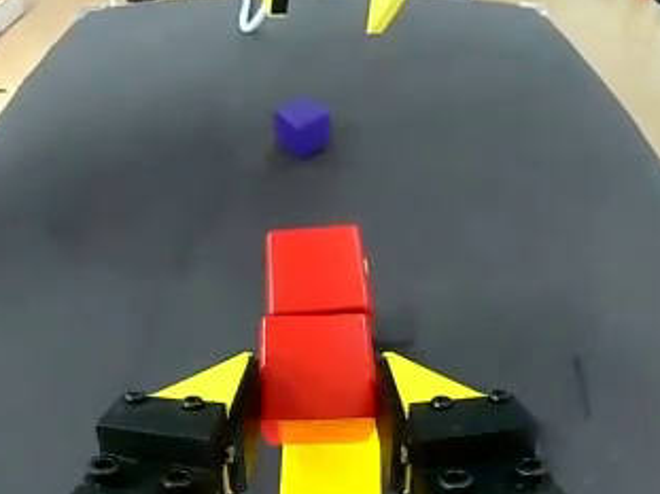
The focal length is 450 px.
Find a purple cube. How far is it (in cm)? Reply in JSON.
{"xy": [300, 121], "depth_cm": 32.2}
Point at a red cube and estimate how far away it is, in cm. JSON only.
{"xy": [313, 266], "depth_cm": 13.0}
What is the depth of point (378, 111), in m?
0.383
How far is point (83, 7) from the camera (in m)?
2.510
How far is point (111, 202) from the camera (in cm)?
30.2
